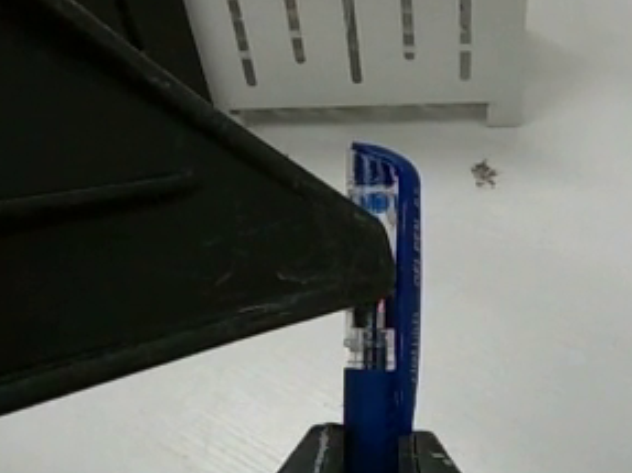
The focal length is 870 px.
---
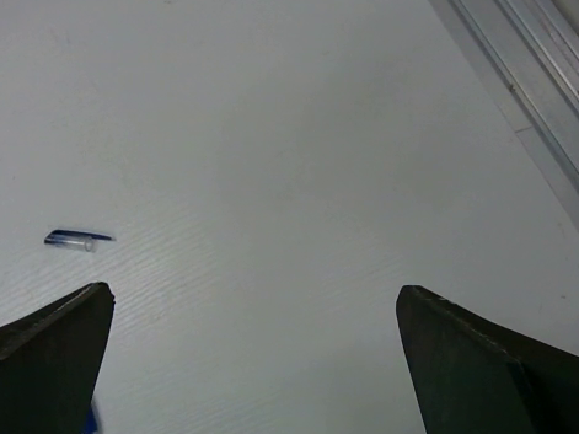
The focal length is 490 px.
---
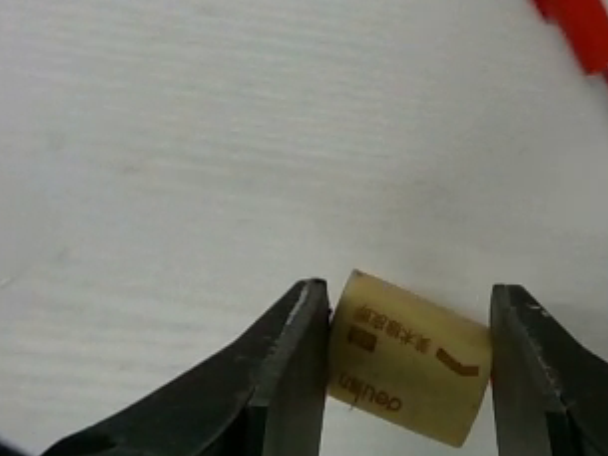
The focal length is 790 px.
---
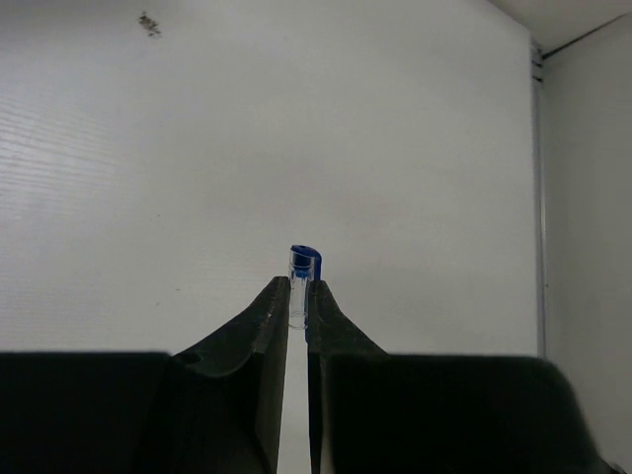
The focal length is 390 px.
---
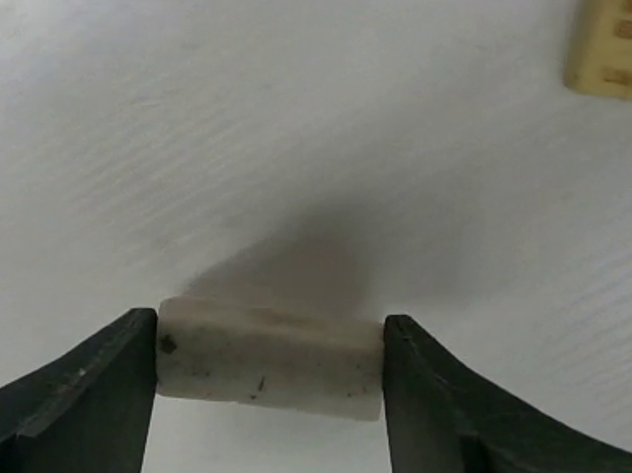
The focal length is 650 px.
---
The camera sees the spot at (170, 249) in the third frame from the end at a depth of 18.6 cm.
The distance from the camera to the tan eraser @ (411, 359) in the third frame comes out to 14.3 cm.
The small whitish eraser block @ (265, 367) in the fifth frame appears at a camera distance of 14.4 cm.
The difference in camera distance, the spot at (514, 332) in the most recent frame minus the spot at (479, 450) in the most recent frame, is 8.4 cm.
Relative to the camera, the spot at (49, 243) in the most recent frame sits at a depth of 15.2 cm.
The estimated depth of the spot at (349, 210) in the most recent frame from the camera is 14.6 cm.
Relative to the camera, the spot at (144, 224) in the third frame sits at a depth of 18.6 cm.
